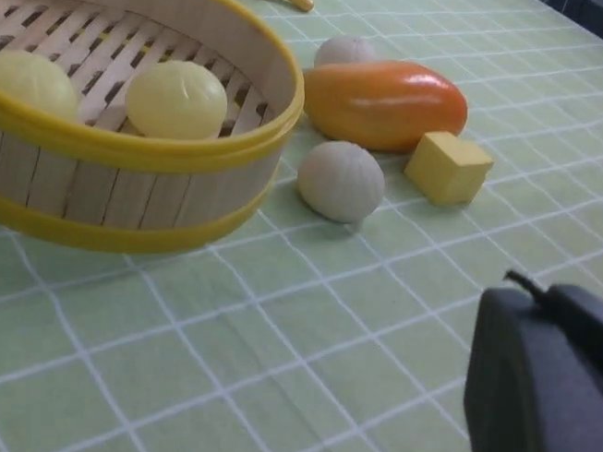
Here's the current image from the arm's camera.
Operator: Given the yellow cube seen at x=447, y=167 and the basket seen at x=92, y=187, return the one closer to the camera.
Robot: basket
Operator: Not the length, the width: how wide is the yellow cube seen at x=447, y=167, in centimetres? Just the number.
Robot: 5.0
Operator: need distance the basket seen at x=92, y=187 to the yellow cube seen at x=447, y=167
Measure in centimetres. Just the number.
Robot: 25.0
